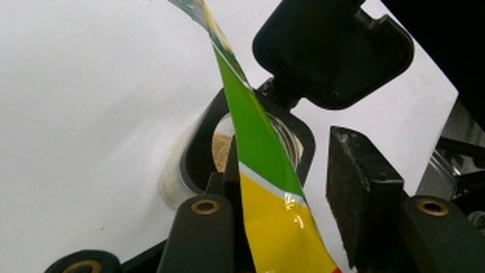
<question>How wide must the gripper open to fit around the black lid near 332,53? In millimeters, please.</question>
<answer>71</answer>
